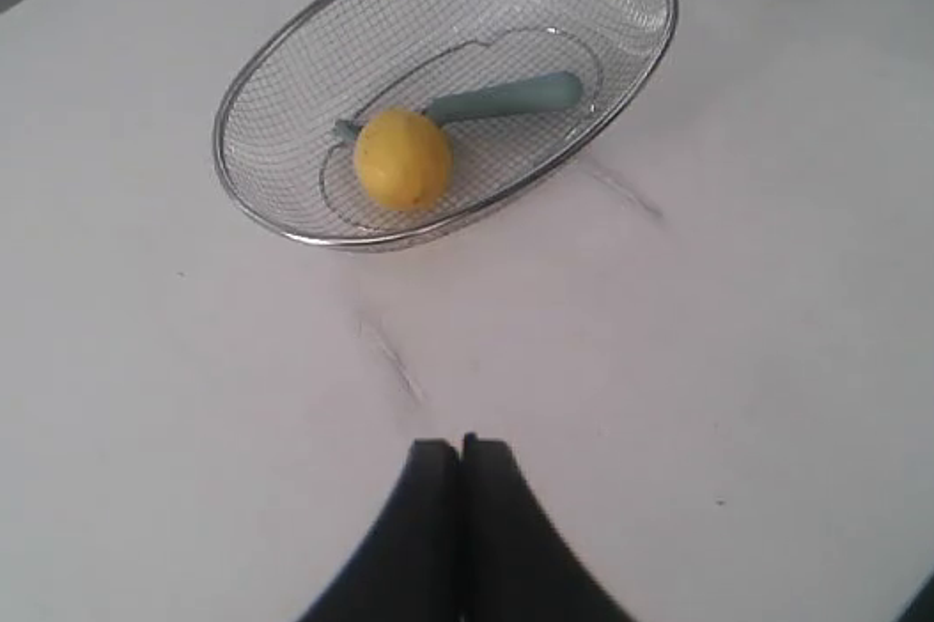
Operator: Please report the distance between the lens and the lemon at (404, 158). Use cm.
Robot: 49.9
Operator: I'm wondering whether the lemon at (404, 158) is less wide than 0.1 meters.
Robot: Yes.
